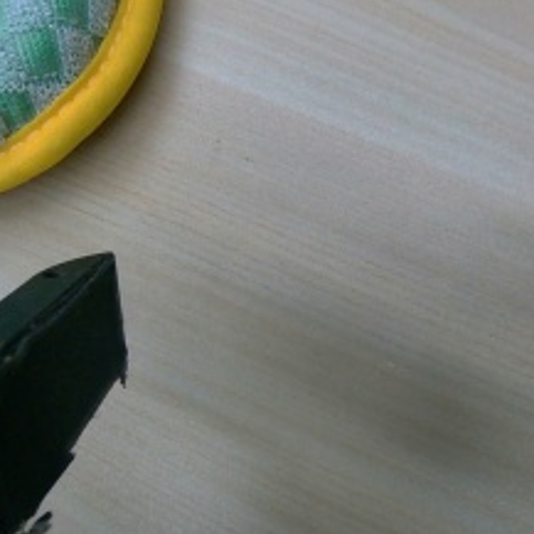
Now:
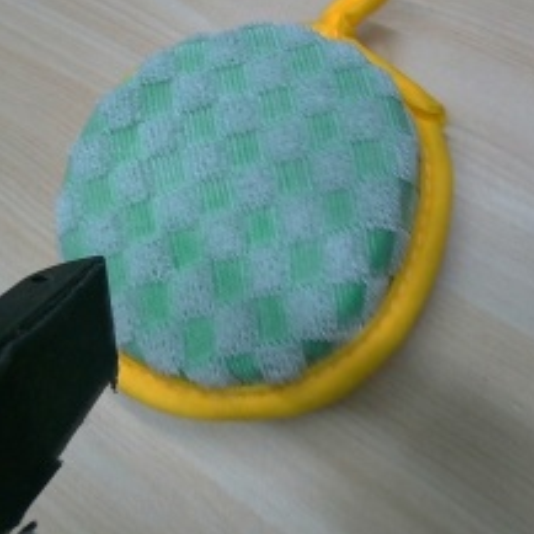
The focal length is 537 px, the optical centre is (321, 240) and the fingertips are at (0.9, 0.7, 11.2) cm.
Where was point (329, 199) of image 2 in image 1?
out of view
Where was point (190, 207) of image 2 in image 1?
out of view
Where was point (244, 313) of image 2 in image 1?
out of view
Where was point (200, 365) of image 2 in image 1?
out of view
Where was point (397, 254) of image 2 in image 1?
[96, 10]
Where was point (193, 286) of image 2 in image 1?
out of view
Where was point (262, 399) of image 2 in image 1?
out of view
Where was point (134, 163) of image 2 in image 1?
out of view
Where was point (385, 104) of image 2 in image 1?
out of view
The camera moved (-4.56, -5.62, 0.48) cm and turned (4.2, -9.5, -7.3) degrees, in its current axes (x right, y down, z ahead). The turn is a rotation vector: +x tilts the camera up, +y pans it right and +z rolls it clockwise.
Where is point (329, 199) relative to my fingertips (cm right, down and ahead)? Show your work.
Same point in image 1: out of view, so can't triangulate
Estimated depth ~ 13.8 cm
Right of the camera = (x - centre x) * depth / focal length = (329 - 321) * 13.8 / 537 = 0.2 cm
Down from the camera = (y - centre y) * depth / focal length = (199 - 240) * 13.8 / 537 = -1.1 cm
From the fingertips = (right, down, depth) - fingertips = (0.2, -1.1, 13.8) - (0.9, 0.7, 11.2) = (-0.7, -1.8, 2.6) cm
Between the fingers? no
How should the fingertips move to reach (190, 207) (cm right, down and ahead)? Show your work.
Same point in image 1: out of view, so can't triangulate
Estimated depth ~ 14.3 cm
Right of the camera = (x - centre x) * depth / focal length = (190 - 321) * 14.3 / 537 = -3.5 cm
Down from the camera = (y - centre y) * depth / focal length = (207 - 240) * 14.3 / 537 = -0.9 cm
From the fingertips = (right, down, depth) - fingertips = (-3.5, -0.9, 14.3) - (0.9, 0.7, 11.2) = (-4.4, -1.6, 3.1) cm
Between the fingers? no
